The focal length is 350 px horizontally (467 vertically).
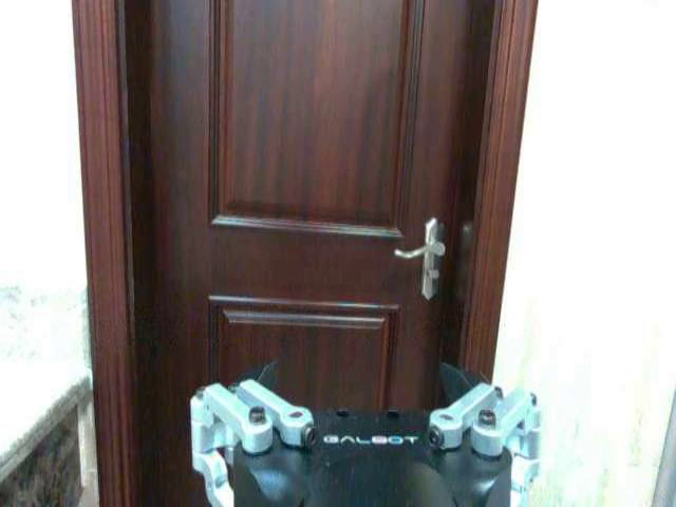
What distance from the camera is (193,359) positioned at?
0.776 meters

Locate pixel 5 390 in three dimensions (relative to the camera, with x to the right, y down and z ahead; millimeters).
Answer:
(-560, 167, 571)

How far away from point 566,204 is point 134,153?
2.859ft

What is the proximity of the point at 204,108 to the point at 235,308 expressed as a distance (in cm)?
32.8

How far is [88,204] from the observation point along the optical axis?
60.9 cm

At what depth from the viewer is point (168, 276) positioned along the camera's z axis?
29.25 inches

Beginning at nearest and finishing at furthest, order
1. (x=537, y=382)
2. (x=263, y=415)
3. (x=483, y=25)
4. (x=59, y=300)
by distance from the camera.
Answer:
(x=263, y=415) < (x=59, y=300) < (x=483, y=25) < (x=537, y=382)

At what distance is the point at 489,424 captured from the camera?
4.81 inches

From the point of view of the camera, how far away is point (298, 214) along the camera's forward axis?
0.757m

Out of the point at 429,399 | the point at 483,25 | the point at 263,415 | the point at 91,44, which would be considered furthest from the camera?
the point at 429,399

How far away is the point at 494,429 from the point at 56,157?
0.772m

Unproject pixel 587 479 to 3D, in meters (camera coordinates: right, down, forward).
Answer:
(0.594, 0.402, 0.816)

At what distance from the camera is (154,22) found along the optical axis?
66.9cm

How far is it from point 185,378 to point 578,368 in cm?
89.8

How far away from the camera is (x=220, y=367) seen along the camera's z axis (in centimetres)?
78.6

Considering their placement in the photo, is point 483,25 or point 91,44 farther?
point 483,25

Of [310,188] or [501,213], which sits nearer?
[501,213]

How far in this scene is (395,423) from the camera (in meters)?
0.135

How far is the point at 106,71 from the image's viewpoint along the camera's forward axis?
0.586 meters

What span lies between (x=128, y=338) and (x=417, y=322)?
2.007ft

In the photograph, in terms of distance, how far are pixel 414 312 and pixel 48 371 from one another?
2.416ft

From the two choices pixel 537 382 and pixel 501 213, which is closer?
pixel 501 213

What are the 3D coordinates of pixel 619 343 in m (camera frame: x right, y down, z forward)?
(0.638, 0.150, 0.777)
